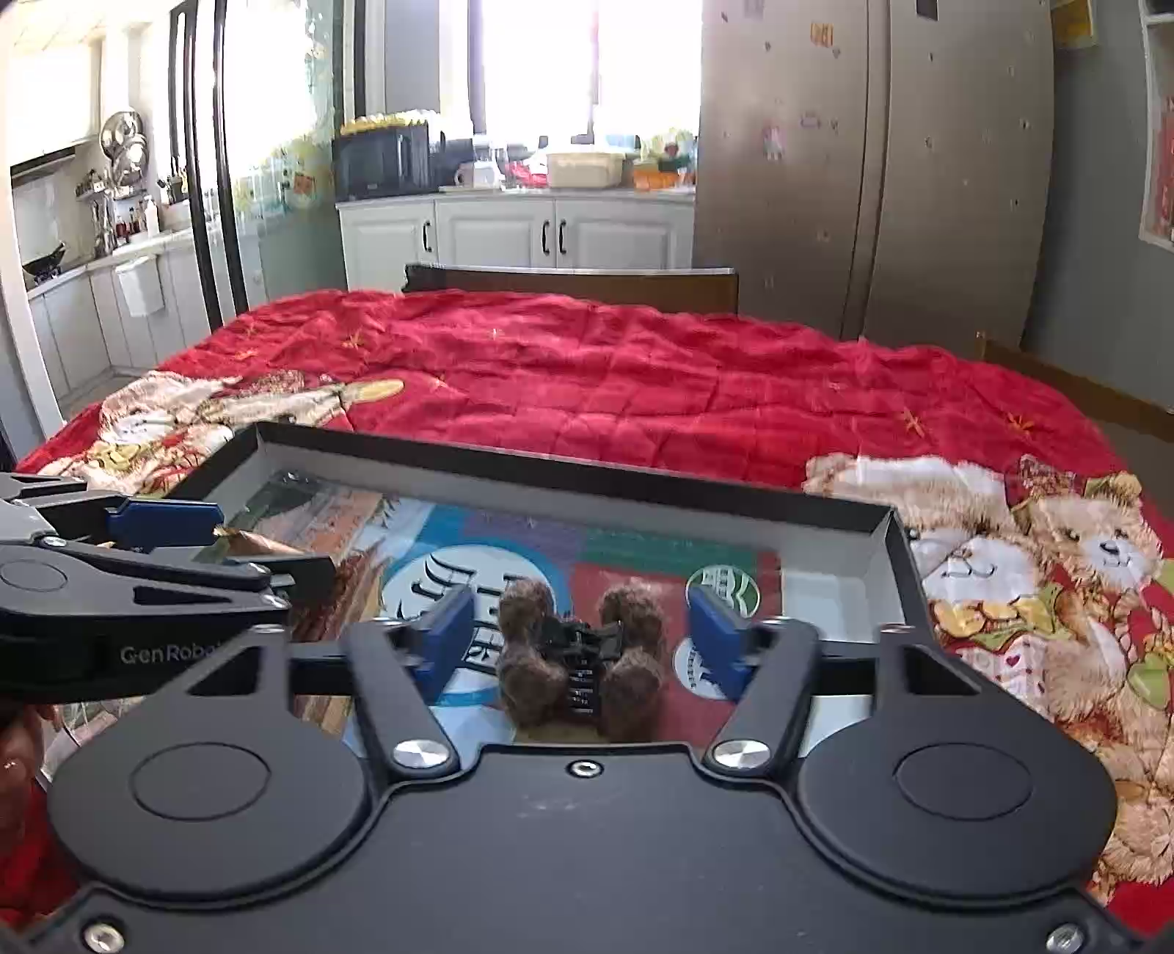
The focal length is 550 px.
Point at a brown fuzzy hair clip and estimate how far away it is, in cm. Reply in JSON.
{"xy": [536, 677], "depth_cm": 14.6}
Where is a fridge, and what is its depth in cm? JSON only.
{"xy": [258, 91], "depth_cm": 137.4}
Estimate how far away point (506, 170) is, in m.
1.760
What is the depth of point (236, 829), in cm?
3.6
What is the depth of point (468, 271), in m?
0.704
